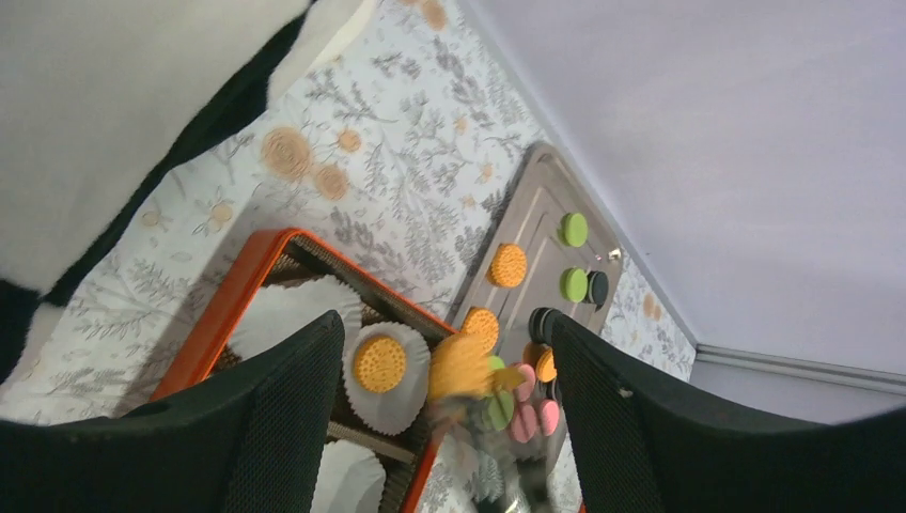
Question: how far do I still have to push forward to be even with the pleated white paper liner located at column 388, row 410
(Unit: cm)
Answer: 7.5 cm.

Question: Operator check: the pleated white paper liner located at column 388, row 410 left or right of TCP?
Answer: Left.

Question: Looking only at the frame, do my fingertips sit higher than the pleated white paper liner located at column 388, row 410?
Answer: Yes.

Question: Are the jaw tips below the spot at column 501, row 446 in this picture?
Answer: No.

